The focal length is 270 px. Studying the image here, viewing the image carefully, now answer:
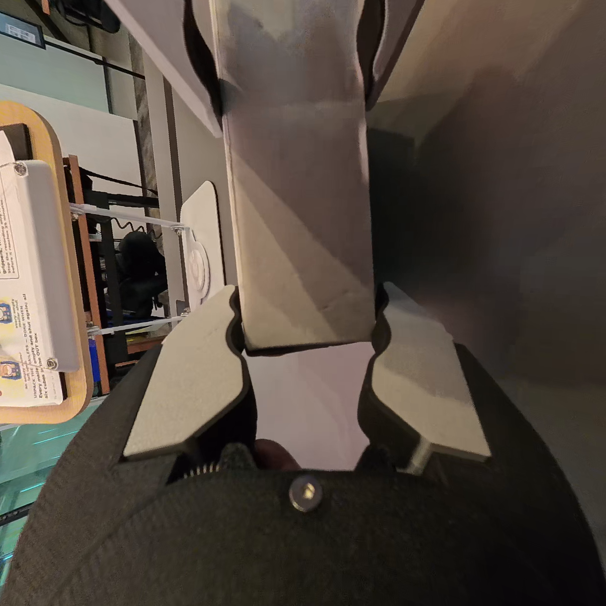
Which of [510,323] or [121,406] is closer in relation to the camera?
[121,406]

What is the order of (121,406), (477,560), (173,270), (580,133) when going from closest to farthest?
(477,560) → (121,406) → (580,133) → (173,270)

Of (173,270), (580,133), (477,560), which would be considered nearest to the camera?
(477,560)

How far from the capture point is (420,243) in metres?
0.142

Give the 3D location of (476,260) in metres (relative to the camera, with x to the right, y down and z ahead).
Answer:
(0.080, -0.020, 0.121)

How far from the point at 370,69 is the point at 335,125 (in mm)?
19

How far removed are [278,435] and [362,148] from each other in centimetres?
27.8

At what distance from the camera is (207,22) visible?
1.025 ft

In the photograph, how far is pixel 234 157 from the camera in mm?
96

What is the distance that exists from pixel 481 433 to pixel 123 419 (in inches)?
3.37

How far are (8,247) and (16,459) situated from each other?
227.43 inches

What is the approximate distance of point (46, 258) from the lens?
0.895ft

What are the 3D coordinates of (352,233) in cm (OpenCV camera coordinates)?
(1.9, -2.6, 9.9)

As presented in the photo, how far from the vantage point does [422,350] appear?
8.4cm

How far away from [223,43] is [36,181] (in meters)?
0.290

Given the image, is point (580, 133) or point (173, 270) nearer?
point (580, 133)

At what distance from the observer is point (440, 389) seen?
72mm

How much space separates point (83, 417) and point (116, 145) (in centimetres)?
404.0

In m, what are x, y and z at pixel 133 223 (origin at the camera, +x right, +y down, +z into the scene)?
(-2.411, -1.131, 3.896)

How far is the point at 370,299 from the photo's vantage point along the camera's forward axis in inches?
4.02

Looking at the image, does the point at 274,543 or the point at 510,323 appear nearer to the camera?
the point at 274,543

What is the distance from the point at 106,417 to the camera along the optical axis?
6.7 cm

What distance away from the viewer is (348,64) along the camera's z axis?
0.094 m
